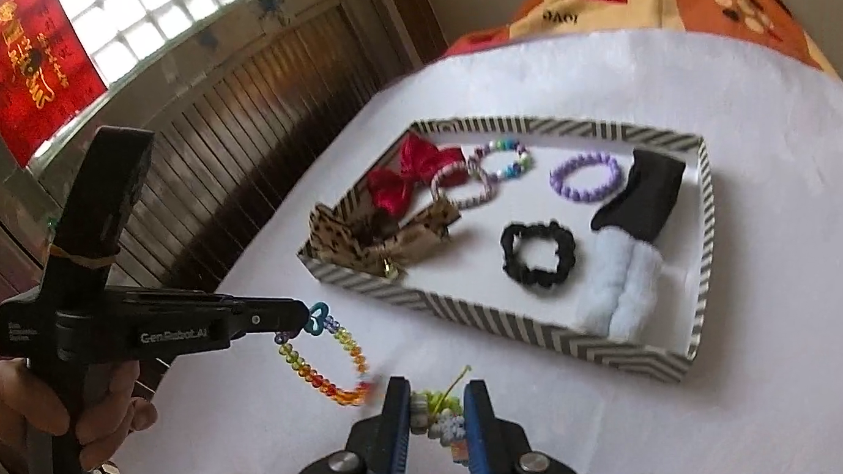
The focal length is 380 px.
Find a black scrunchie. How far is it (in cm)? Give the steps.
Position in the image: (514, 268)
Endpoints: (504, 257), (575, 252)
Size in pixels = sqrt((575 - 504)^2 + (257 - 252)^2) = 71 px
Physical size: about 5.3 cm
Distance from the camera = focal length * physical size / size in pixels = 380 * 5.3 / 71 = 28.4 cm
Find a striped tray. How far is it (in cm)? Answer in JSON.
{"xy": [664, 365], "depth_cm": 17.8}
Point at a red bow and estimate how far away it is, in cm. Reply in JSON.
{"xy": [392, 188], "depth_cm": 38.4}
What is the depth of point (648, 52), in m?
0.332
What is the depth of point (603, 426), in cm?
19.3
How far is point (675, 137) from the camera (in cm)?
26.8
